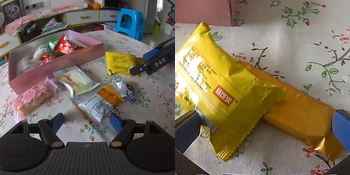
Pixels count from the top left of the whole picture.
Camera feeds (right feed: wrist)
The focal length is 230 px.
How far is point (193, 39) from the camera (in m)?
0.164
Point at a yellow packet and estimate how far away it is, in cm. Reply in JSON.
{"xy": [211, 83], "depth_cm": 14.8}
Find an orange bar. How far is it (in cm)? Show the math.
Position in the image: (297, 110)
Endpoints: (277, 127), (299, 90)
Size in pixels = sqrt((299 - 277)^2 + (127 - 90)^2) = 43 px
Real size: about 3.2 cm
Distance = focal length * real size / size in pixels = 230 * 3.2 / 43 = 17.1 cm
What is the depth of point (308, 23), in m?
0.223
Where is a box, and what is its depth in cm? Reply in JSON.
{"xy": [194, 4], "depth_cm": 19.8}
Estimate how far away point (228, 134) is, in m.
0.143
